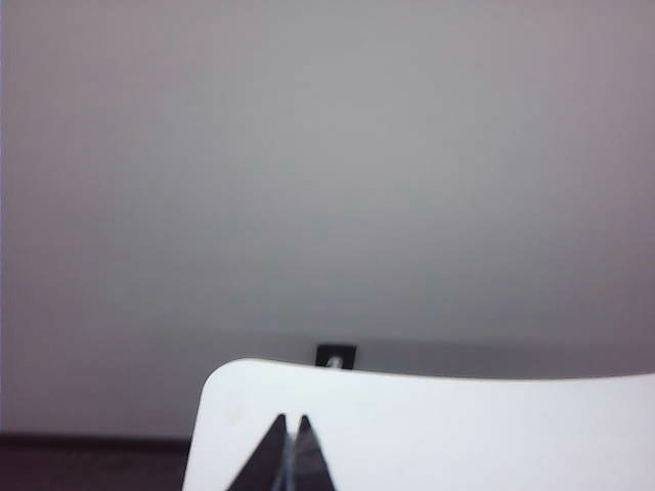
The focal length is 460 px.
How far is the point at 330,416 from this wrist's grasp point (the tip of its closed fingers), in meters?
0.445

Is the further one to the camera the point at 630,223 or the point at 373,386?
the point at 630,223

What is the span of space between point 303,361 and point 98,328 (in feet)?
1.387

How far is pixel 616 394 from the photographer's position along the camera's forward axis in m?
0.590

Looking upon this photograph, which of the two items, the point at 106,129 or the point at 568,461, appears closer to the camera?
the point at 568,461

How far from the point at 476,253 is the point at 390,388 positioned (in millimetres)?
408

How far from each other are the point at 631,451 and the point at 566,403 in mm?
80

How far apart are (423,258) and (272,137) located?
0.358 m

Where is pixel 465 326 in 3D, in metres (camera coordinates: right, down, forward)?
(0.270, 0.168, 0.973)

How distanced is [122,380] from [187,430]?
0.213 metres

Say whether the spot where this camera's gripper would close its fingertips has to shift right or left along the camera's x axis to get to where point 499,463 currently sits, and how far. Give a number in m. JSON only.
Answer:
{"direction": "right", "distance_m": 0.181}

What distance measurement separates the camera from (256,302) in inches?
36.37

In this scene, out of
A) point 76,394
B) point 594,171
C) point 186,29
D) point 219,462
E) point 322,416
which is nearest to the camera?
point 219,462

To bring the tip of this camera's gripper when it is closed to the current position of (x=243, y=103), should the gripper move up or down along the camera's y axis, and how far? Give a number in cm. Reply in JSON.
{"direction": "up", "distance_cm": 25.6}

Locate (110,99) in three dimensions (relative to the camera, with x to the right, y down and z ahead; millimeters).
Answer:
(-336, -219, 695)

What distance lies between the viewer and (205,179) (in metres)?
0.773

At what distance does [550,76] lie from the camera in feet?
2.331

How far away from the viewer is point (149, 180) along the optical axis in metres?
0.768

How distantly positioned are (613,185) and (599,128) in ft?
0.381

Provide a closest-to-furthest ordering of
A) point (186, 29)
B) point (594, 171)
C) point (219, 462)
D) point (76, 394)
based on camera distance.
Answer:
point (219, 462) → point (186, 29) → point (594, 171) → point (76, 394)

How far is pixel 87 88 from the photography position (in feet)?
2.246

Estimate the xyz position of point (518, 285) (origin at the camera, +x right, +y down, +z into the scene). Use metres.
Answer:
(0.360, 0.077, 0.921)

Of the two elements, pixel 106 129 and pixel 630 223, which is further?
pixel 630 223

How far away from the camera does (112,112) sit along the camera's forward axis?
0.705 metres

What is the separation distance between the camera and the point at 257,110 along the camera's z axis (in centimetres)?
71.7

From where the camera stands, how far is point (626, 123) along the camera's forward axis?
75.5 centimetres

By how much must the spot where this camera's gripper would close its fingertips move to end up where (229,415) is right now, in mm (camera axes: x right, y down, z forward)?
(-105, 144, 405)
